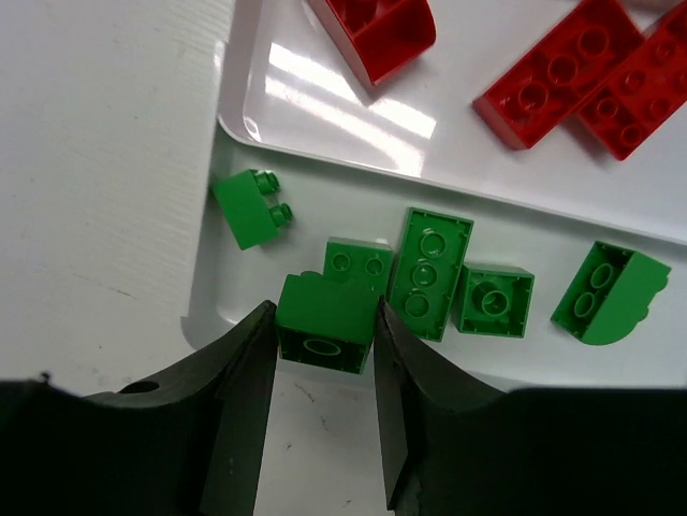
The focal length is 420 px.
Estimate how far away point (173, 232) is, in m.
0.222
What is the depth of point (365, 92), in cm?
20.2
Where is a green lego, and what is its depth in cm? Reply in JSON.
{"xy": [614, 287], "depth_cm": 18.8}
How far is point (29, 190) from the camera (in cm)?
22.0
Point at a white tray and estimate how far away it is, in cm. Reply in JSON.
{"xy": [292, 97], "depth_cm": 20.3}
